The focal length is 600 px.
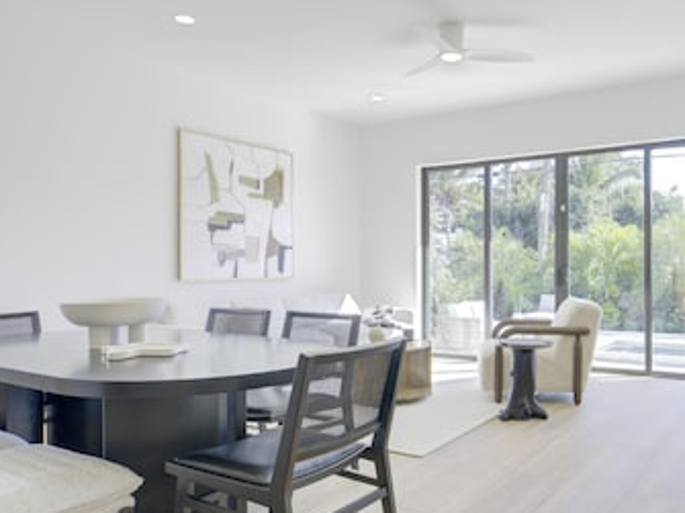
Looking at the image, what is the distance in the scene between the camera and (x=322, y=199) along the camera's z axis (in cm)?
708

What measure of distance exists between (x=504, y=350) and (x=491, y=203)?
232 centimetres

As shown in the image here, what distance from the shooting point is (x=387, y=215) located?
24.3ft

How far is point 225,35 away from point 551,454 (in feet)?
12.4

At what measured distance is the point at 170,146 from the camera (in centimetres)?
555

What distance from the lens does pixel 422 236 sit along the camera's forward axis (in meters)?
7.20

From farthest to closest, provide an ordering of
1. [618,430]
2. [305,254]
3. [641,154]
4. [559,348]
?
[305,254]
[641,154]
[559,348]
[618,430]

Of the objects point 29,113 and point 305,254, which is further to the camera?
point 305,254

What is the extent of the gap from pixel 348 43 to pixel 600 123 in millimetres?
2682

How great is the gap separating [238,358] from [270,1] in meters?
2.71

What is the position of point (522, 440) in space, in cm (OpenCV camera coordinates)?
(114, 115, 365)

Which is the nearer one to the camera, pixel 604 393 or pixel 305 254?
pixel 604 393

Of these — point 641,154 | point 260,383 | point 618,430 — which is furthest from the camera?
point 641,154

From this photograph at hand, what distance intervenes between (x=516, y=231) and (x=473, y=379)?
175 cm

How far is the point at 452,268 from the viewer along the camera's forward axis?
6969 mm

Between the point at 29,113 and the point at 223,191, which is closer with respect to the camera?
the point at 29,113

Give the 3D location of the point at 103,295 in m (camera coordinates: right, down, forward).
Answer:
(-1.81, 0.30, 5.08)

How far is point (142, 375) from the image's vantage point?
199 cm

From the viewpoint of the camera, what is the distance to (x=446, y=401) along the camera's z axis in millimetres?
4720

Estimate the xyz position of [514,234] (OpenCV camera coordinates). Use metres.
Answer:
(1.91, -0.25, 6.40)

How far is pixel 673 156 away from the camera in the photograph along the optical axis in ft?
17.3

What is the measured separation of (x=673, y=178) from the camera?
5.25 m

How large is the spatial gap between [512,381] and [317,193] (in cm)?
349
